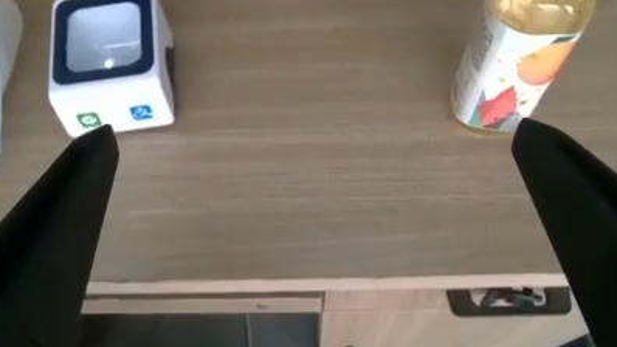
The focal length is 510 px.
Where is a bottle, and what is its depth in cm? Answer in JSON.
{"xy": [541, 2], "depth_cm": 31.0}
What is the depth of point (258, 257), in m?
0.388
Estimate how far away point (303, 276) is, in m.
0.379
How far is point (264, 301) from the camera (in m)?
0.474
